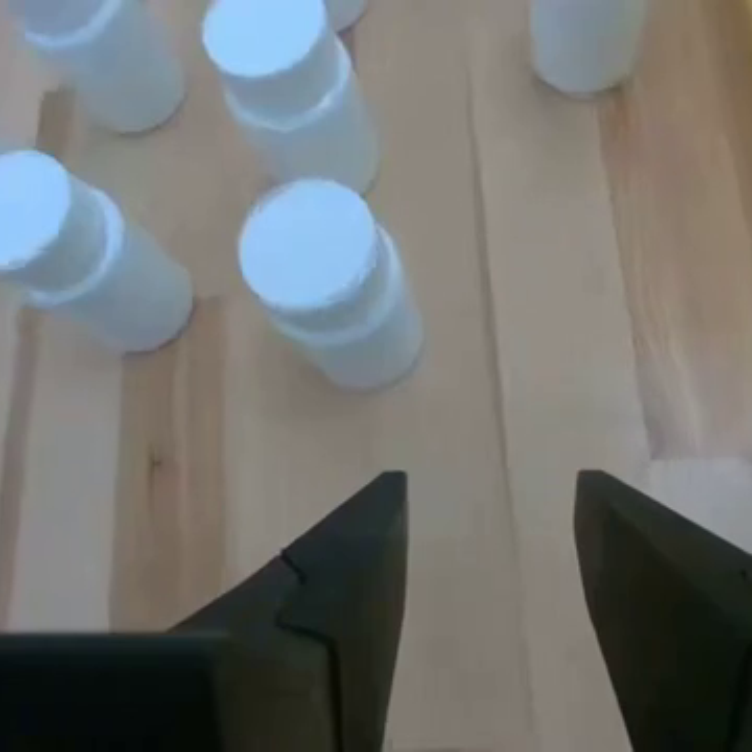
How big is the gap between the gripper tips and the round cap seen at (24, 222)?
about 14.9cm
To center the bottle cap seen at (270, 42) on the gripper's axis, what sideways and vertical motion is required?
5.4cm left, 7.7cm up
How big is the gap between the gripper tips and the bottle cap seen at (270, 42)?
about 14.4cm
